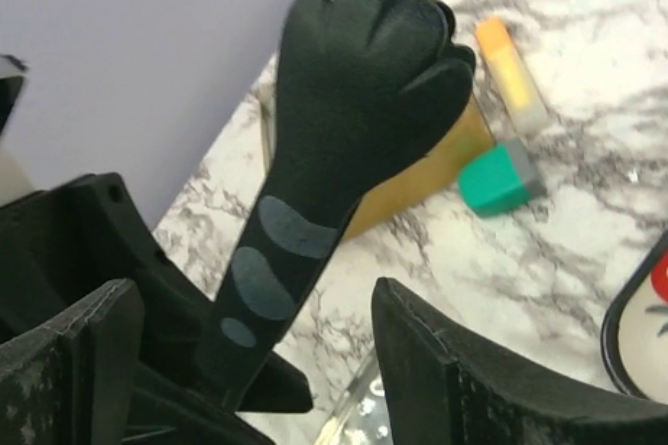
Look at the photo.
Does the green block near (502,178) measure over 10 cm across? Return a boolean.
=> false
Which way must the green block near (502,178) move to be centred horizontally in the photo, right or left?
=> left
